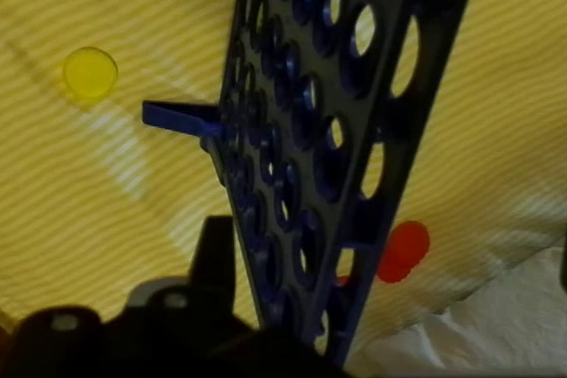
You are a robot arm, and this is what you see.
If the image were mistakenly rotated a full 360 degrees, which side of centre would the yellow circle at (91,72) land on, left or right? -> Left
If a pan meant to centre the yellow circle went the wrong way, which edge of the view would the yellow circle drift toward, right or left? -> Left
